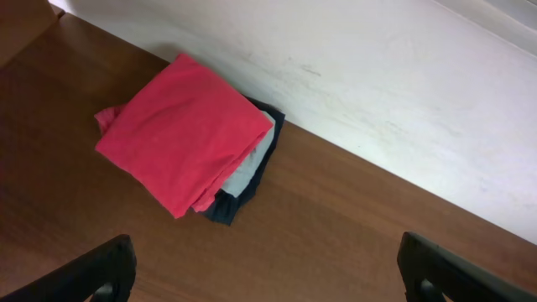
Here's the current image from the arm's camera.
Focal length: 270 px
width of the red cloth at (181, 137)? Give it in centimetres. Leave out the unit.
20.2
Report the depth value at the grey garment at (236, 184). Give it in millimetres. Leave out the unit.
469
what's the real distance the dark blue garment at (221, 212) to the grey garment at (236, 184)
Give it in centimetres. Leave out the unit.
6.4
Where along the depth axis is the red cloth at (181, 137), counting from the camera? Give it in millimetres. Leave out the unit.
444
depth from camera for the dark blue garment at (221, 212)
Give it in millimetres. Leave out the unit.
488
